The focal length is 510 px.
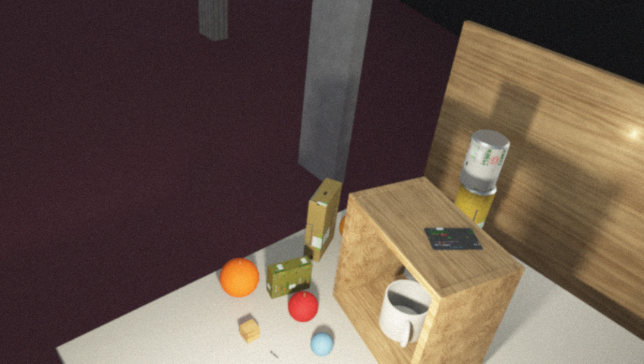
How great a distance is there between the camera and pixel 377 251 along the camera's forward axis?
1031 millimetres

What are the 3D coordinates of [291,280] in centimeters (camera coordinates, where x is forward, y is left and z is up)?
(103.6, 6.3, -20.0)

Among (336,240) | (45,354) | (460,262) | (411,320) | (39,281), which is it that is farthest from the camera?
(39,281)

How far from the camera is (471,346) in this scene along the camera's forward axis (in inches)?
34.53

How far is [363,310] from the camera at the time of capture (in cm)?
102.5

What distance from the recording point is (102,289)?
1.842m

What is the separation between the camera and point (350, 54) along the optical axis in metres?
2.112

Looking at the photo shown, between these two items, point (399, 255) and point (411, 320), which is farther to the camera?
point (411, 320)

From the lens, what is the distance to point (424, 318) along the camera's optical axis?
0.942 meters

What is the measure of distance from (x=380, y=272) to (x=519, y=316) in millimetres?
309

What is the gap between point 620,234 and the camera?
1.149 m

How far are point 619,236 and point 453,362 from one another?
0.555 metres

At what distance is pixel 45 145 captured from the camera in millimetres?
2550

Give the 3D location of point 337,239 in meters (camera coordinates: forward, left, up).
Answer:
(1.217, -0.037, -0.137)

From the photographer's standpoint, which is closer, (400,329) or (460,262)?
(460,262)

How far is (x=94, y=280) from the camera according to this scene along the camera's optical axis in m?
1.873

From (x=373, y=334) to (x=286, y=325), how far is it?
0.552 ft

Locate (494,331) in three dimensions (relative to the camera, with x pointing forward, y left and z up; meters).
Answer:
(0.886, -0.299, -0.261)

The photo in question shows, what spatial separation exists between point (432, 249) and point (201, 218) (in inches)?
61.84

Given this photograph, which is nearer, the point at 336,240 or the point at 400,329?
the point at 400,329

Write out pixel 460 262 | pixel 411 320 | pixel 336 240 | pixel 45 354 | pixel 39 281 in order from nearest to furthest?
pixel 460 262 < pixel 411 320 < pixel 336 240 < pixel 45 354 < pixel 39 281

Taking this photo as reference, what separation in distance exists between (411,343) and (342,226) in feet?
1.044

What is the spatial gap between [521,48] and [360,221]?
1.956 feet
